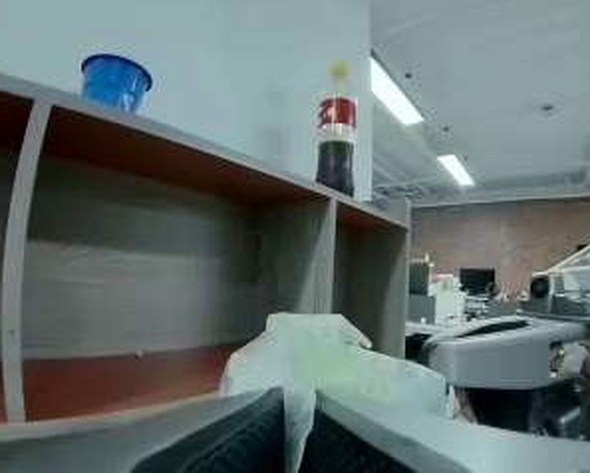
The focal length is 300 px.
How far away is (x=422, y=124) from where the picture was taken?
3.208 meters

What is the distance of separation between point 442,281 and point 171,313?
3126mm

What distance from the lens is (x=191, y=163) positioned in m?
0.275

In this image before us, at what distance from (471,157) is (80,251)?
4607mm

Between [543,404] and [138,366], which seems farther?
[138,366]

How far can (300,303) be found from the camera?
0.380 meters

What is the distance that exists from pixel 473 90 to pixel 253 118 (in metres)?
2.895

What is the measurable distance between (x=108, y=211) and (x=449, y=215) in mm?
5240

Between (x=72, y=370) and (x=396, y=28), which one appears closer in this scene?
(x=72, y=370)

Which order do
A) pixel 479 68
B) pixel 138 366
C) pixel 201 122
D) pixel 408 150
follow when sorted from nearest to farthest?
pixel 138 366, pixel 201 122, pixel 479 68, pixel 408 150

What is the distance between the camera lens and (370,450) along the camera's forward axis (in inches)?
2.58

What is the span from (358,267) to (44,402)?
0.551 meters

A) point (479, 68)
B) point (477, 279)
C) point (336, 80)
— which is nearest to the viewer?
point (336, 80)

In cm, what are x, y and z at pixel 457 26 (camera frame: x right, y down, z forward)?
(116.3, -151.1, 175.2)

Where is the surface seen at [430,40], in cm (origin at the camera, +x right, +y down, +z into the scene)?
(102.6, -149.9, 195.2)

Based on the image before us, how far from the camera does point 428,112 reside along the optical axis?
2.946m

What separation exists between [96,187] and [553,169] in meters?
5.326

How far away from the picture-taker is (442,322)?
2309mm

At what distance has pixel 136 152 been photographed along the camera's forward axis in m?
0.243

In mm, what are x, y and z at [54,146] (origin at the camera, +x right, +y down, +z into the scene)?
(-214, -82, 221)

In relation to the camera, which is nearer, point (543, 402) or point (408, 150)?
point (543, 402)

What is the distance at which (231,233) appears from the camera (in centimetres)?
41.7

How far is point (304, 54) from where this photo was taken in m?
0.555
